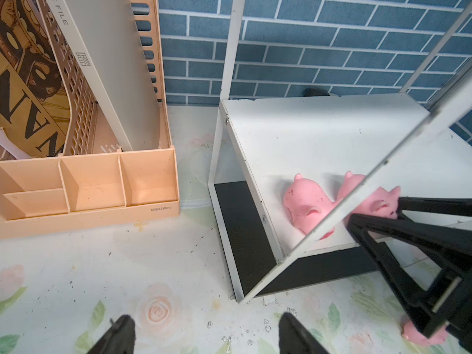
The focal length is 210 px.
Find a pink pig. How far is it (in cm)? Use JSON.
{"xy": [309, 205], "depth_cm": 15.7}
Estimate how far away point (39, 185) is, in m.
0.319
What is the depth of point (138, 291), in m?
0.296
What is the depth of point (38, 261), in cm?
30.4
